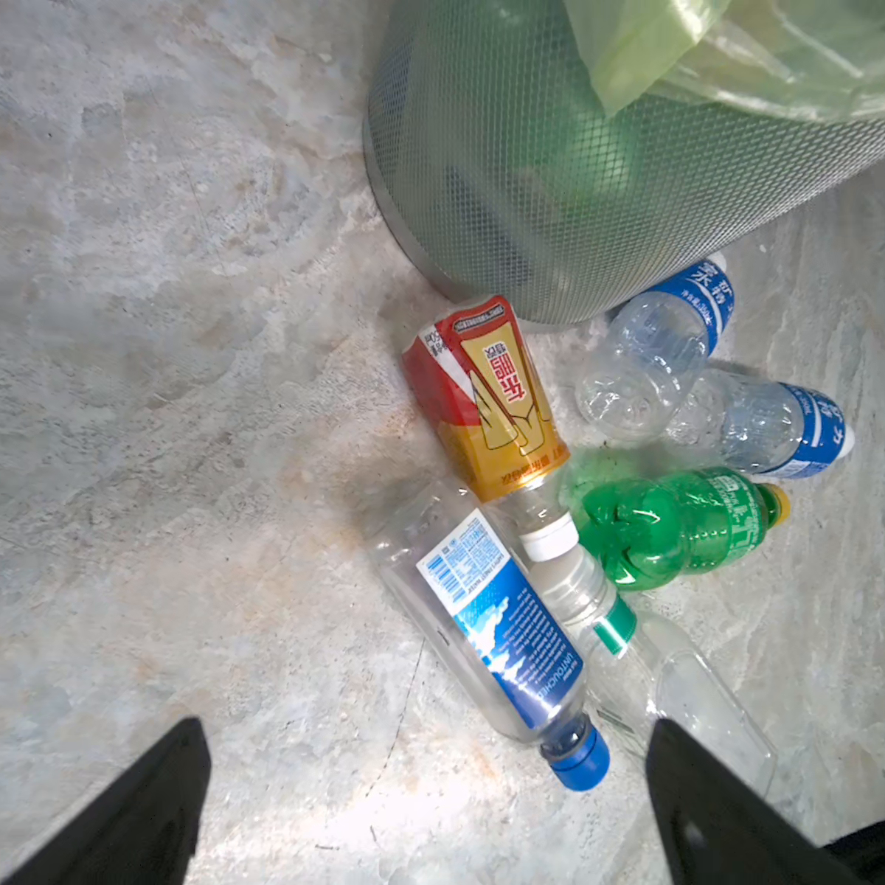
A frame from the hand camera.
Ignoring sideways offset, the blue-capped bottle at (449, 569) is ahead of the fingertips along the gripper's axis by 119 mm.
The lateral correction needed for the blue-capped bottle at (449, 569) is to the right.
The green bottle at (670, 526) sits 226 mm from the gripper's fingertips.
